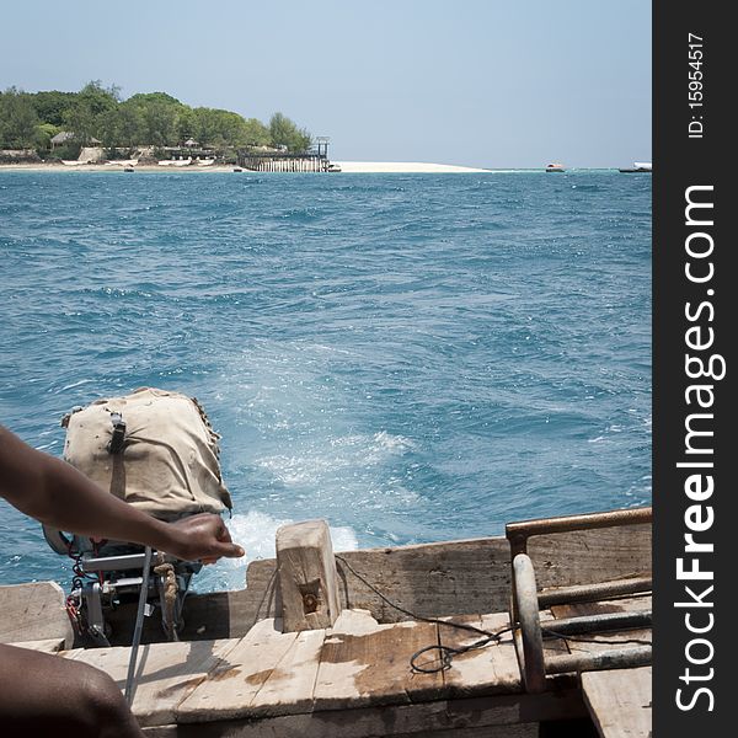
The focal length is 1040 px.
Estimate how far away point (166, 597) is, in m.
4.754
